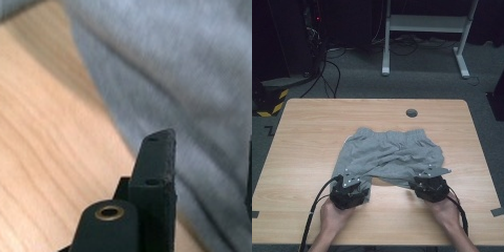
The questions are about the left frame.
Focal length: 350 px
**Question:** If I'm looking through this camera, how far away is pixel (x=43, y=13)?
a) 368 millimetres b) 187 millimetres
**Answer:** b

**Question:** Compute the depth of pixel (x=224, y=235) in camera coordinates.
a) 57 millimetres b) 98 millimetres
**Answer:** b

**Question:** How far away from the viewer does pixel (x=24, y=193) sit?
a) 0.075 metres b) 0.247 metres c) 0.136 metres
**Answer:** c

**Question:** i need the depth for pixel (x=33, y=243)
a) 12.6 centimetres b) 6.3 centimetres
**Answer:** a

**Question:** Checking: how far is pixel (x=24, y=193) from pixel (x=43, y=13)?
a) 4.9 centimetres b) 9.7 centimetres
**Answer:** b

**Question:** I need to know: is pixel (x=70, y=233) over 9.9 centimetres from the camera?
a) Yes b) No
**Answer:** a

